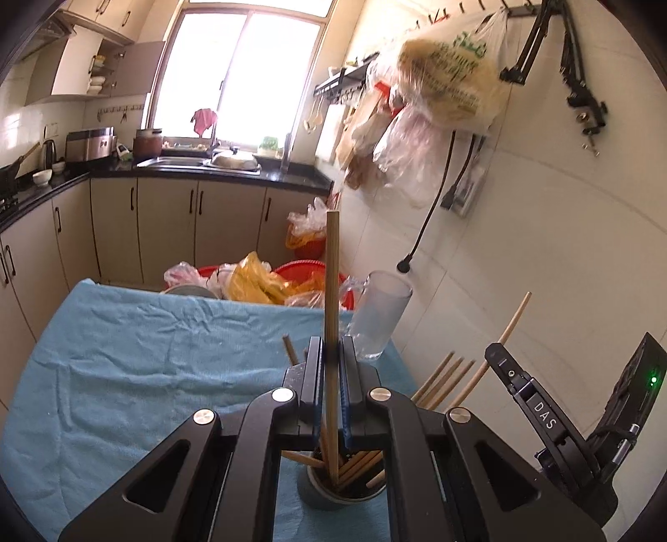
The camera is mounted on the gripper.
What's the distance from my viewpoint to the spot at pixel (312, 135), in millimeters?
1563
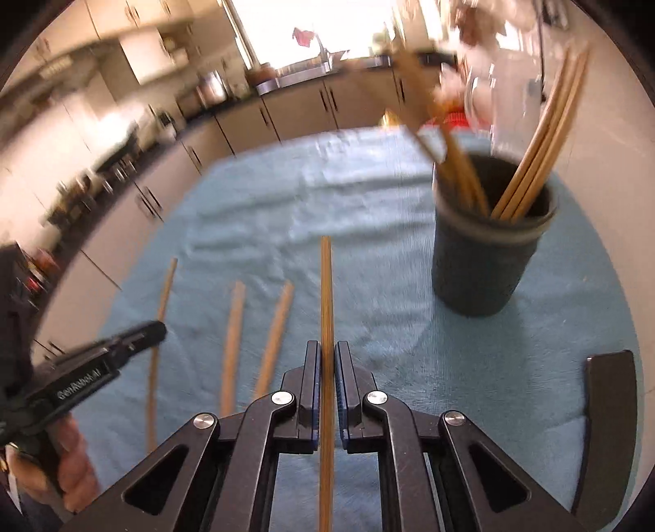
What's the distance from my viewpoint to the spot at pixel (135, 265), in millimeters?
362
